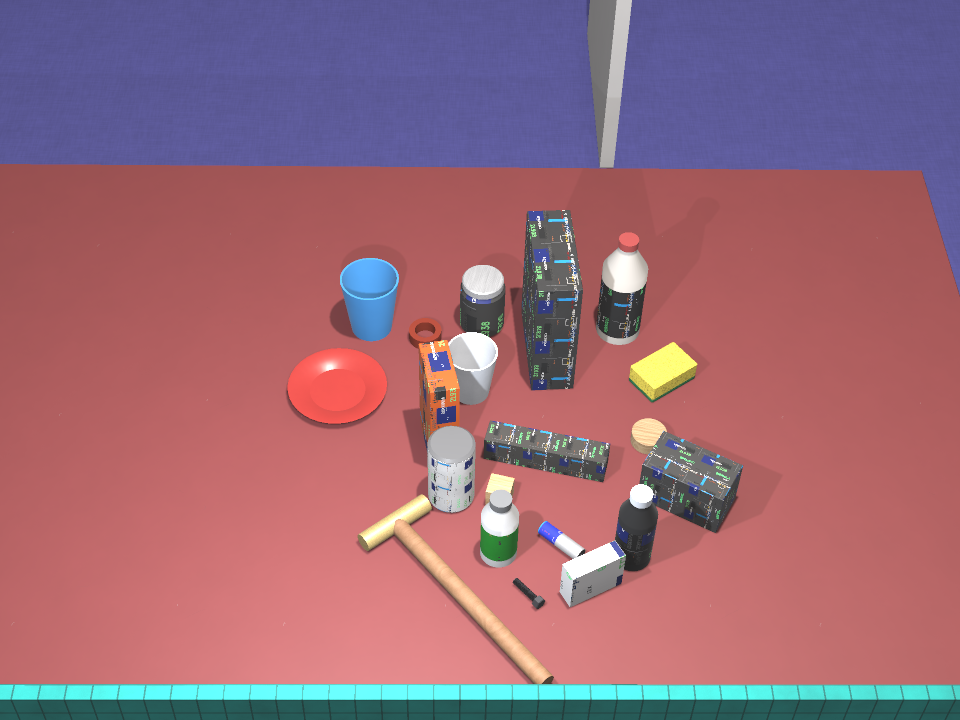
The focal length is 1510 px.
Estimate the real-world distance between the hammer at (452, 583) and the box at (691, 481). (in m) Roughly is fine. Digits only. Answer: 0.4
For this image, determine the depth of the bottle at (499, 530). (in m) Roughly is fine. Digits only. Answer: 2.0
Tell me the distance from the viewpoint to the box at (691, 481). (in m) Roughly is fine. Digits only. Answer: 2.1
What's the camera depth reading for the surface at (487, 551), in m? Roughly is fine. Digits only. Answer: 2.1
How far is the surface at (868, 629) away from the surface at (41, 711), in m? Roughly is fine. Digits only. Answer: 1.1
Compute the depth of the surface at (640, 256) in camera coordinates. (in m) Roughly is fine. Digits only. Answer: 2.3
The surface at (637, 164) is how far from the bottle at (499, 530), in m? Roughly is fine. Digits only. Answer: 1.9
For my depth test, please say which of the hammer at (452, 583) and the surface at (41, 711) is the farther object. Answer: hammer at (452, 583)
